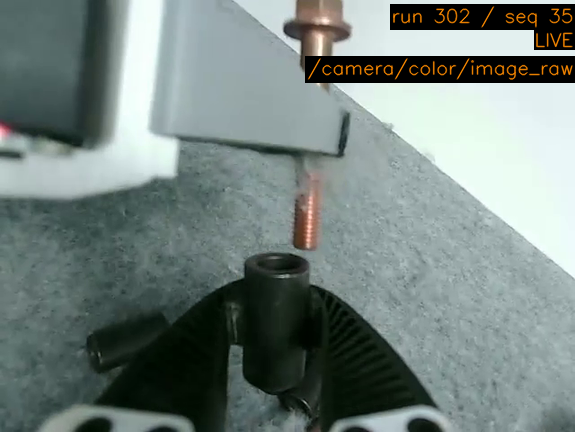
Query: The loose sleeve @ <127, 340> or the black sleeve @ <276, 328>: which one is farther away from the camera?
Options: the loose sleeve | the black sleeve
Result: the loose sleeve
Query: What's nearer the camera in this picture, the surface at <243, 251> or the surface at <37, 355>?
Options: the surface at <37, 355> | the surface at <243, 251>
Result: the surface at <37, 355>
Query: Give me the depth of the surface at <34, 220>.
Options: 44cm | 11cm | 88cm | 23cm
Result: 23cm
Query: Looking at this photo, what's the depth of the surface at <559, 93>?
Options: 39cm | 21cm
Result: 39cm
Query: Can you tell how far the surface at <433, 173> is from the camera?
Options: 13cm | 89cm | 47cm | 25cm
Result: 47cm
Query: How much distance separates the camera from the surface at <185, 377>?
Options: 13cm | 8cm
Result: 8cm
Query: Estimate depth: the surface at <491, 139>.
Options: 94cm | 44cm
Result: 44cm
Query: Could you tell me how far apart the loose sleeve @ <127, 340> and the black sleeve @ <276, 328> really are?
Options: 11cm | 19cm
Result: 11cm
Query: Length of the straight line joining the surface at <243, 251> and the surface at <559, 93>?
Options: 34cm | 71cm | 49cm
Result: 34cm
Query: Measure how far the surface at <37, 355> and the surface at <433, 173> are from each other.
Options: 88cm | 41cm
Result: 41cm
